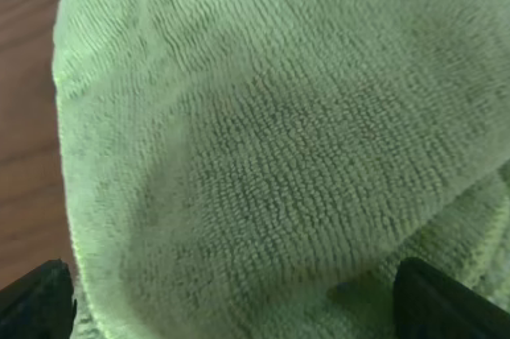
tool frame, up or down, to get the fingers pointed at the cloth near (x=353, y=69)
It's up.
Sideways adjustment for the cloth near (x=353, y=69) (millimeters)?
Should be 31mm right.
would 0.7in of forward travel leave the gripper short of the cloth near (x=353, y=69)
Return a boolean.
true
